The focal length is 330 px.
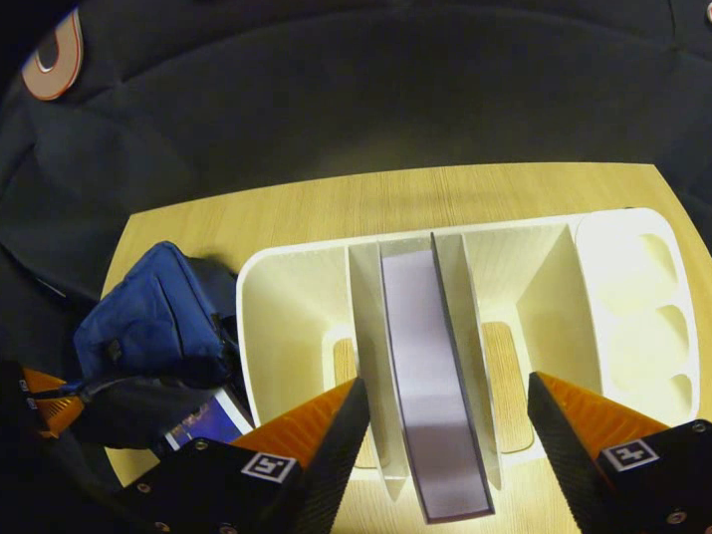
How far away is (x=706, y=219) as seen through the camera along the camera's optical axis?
0.359m

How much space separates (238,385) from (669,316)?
0.413m

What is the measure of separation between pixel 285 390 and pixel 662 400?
0.312 metres

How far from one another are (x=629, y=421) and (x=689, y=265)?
0.475 metres

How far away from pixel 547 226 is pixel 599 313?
3.23 inches

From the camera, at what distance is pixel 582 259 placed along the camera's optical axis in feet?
0.591

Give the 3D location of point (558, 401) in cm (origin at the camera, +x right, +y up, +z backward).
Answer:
(7.7, -6.5, -10.0)

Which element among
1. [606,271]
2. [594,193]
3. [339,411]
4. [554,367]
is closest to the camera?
[339,411]

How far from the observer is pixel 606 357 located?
6.19 inches

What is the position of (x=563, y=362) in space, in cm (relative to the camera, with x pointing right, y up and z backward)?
(17.1, -9.7, -22.1)

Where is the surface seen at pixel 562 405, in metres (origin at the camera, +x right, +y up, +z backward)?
(0.076, -0.065, -0.095)

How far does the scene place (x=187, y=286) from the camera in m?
0.323

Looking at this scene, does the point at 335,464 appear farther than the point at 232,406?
No

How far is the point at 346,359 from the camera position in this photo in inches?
14.25

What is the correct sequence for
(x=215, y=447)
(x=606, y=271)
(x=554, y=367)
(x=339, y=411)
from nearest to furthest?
1. (x=215, y=447)
2. (x=339, y=411)
3. (x=606, y=271)
4. (x=554, y=367)

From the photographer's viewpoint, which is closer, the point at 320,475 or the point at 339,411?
the point at 320,475

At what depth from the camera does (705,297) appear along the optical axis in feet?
0.858

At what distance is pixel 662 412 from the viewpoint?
0.424ft

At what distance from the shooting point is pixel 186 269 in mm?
328

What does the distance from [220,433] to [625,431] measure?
0.357 meters

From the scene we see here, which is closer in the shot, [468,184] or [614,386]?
[614,386]

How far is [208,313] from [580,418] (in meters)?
0.332

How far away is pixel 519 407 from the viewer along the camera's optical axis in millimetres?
292
